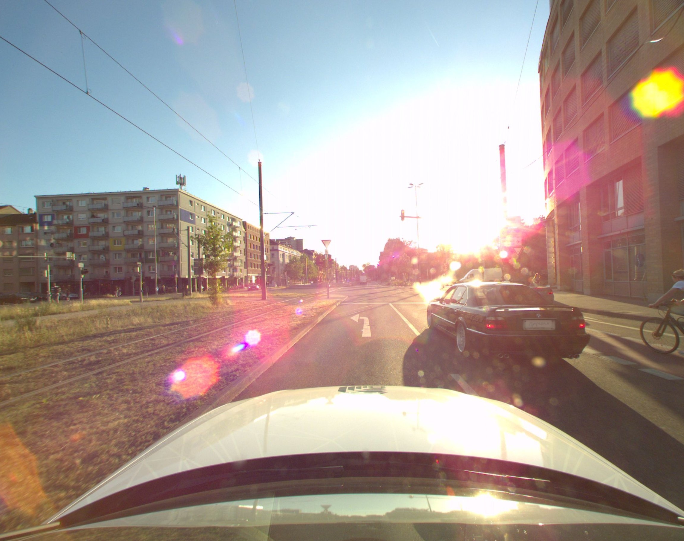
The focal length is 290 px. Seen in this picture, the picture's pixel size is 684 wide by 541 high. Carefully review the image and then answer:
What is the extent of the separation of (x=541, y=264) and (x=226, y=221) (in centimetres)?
8011

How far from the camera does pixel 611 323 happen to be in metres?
8.74

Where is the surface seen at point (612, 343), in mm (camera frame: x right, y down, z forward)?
(5915, 1580, 5969)

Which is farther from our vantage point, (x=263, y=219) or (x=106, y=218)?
(x=106, y=218)

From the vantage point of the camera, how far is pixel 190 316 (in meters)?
14.0

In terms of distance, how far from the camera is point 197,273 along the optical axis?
60.9 m

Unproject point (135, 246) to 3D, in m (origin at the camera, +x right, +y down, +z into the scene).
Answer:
(-41.25, -4.73, 60.74)

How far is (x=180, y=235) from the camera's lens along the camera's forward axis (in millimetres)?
61288

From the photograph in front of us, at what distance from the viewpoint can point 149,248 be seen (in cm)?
6135

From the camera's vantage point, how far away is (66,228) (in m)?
63.6

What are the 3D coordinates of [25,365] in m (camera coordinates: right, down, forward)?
(-6.31, 1.89, 6.14)

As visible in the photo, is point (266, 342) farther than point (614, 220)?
No

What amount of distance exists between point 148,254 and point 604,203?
2804 inches

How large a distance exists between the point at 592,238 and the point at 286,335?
65.8 ft

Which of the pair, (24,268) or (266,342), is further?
(24,268)

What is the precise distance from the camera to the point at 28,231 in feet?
211

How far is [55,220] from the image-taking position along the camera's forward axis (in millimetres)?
64029

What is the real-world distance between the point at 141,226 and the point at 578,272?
72034 millimetres

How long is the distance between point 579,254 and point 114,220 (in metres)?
77.1

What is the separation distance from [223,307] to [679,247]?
2282 centimetres

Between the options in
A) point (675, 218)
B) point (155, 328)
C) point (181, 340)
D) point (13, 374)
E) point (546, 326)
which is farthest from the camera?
point (675, 218)

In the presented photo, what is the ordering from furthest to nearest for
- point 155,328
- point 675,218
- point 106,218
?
1. point 106,218
2. point 675,218
3. point 155,328

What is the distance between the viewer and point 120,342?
8.32 meters
